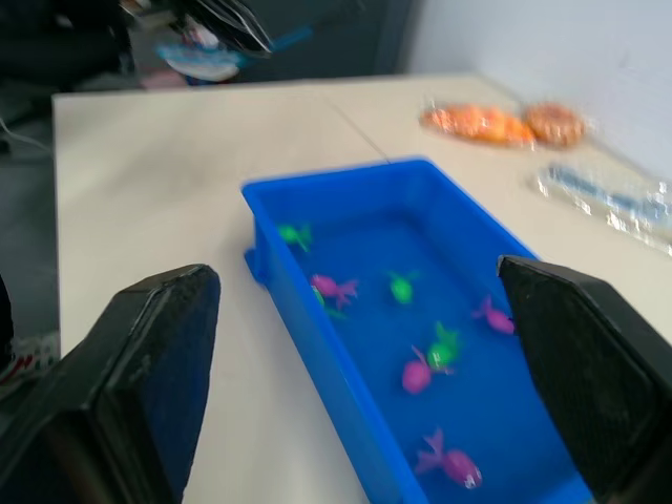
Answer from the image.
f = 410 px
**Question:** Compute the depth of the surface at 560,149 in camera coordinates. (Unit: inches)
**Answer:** Approximately 26.2 in.

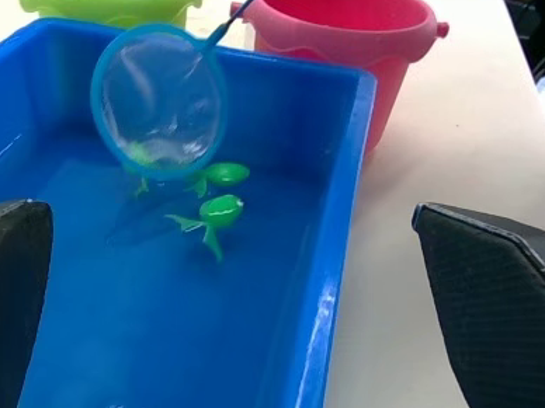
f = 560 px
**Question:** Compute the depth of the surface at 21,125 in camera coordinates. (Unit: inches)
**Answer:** Approximately 11.8 in.

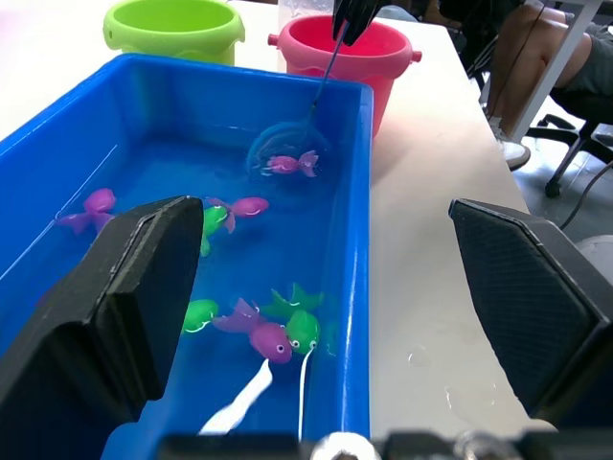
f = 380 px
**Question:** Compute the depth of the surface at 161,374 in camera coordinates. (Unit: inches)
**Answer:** Approximately 2.7 in.

